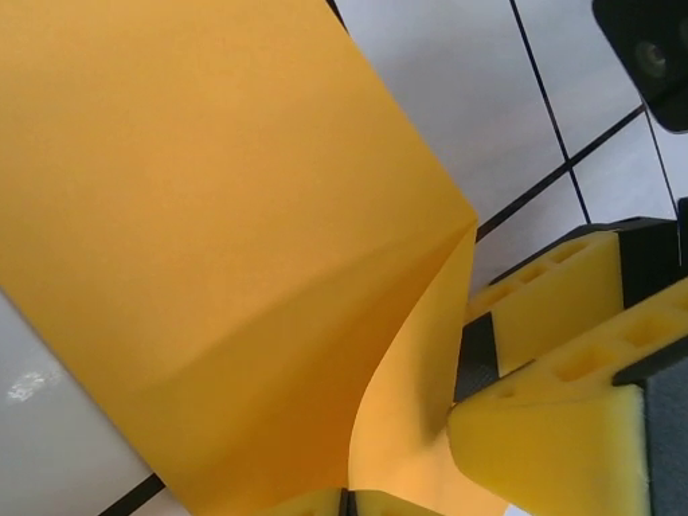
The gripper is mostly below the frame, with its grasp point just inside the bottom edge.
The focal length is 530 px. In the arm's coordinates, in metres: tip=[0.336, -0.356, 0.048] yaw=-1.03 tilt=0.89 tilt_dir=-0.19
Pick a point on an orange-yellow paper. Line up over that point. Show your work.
Orange-yellow paper: pixel (187, 176)
Spot straight below the gripper: (244, 486)
Gap right in the image ≈ -0.018 m
Gap up in the image ≈ 0.070 m
Image right, in the arm's axes = (cos(yaw), sin(yaw)) = (cos(-1.03), sin(-1.03)) = (0.515, -0.857)
Image up, in the arm's axes = (-sin(yaw), cos(yaw)) = (0.857, 0.515)
Move = gap right × image right + gap up × image up = -0.018 × (0.515, -0.857) + 0.070 × (0.857, 0.515) = (0.051, 0.051) m
Goal = tip + move = (0.336, -0.356) + (0.051, 0.051) = (0.387, -0.305) m
Length of the move = √(0.051² + 0.051²) = 0.072 m
Lined up to begin with (within 0.02 m)? 0.072 ≥ 0.02, so no
